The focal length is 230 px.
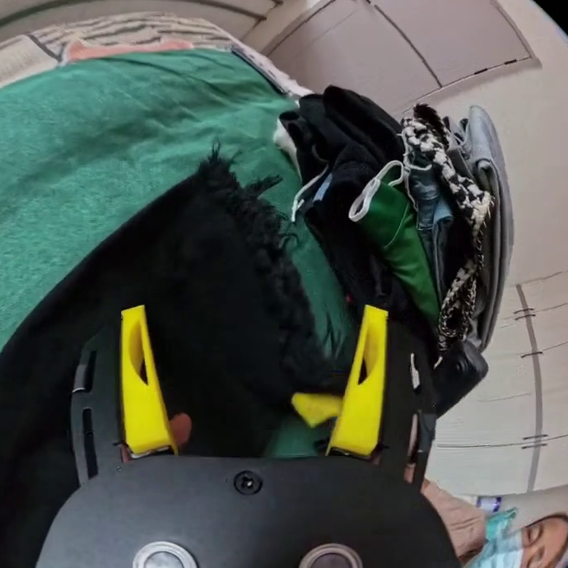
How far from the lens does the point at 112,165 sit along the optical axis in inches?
6.98

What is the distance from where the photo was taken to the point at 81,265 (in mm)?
140

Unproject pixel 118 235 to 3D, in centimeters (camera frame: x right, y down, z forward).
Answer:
(-14.0, -4.5, 16.6)

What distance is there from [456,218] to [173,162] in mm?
349

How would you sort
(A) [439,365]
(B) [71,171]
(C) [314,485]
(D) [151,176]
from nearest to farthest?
(C) [314,485]
(B) [71,171]
(D) [151,176]
(A) [439,365]

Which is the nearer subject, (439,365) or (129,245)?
(129,245)

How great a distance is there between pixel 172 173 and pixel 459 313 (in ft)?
1.480

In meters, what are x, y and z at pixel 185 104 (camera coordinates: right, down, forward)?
(-0.131, -0.261, 0.259)

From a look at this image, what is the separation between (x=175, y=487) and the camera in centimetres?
3.7

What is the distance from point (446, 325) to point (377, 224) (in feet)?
0.702

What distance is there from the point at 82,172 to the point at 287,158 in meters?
0.328

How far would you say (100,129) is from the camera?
0.167 meters

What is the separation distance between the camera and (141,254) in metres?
0.178

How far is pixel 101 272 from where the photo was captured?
0.151m

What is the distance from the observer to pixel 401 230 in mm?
288

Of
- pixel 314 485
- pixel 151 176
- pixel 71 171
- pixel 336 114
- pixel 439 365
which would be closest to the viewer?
pixel 314 485

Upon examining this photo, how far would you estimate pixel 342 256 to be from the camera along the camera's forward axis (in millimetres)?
337

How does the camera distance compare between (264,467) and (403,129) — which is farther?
(403,129)

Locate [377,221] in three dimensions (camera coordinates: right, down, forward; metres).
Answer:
(0.116, -0.078, 0.274)

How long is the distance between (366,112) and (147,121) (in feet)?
0.949

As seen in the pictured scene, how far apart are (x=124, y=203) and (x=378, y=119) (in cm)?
33.7

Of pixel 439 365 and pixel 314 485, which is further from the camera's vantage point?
pixel 439 365

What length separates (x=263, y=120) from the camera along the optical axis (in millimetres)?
375
